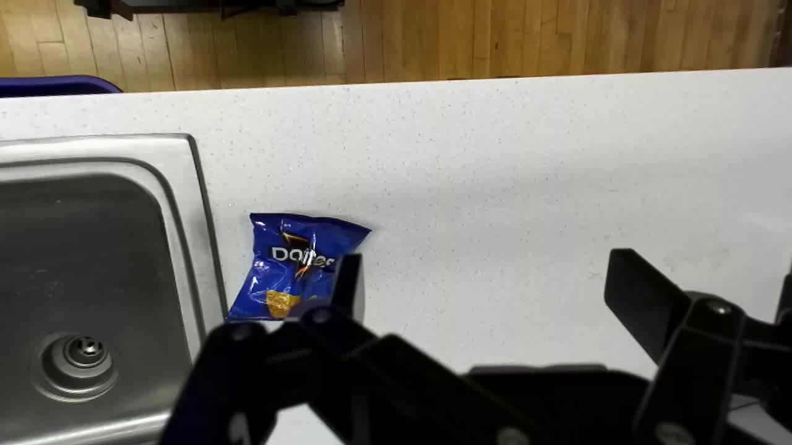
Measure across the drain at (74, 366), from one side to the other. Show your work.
True size ≈ 9.7 cm
Edge pixels: (74, 334), (74, 401)
Size in the image = 401 − 334 = 67 px
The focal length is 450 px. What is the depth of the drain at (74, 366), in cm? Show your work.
Depth = focal length × true size ÷ size in the image = 450 × 9.7 ÷ 67 = 65.1 cm
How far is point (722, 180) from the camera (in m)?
0.702
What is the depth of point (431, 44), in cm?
137.7
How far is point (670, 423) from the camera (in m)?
0.070
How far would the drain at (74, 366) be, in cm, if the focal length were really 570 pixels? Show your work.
Depth = focal length × true size ÷ size in the image = 570 × 9.7 ÷ 67 = 82.5 cm
